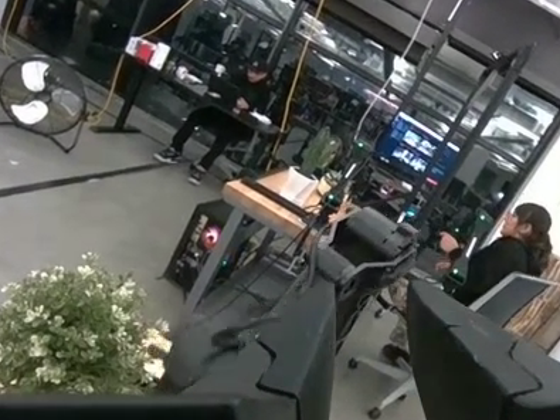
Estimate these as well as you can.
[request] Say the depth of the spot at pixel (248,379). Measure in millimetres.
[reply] The depth is 62 millimetres.
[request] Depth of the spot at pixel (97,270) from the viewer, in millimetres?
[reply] Roughly 560 millimetres from the viewpoint.
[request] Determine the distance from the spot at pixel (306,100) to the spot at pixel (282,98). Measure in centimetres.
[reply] They're about 24.8 centimetres apart.
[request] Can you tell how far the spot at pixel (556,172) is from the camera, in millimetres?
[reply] I'd estimate 3843 millimetres.
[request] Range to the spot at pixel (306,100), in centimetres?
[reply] Maybe 472.1 centimetres.
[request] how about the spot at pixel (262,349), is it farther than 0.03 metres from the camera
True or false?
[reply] True
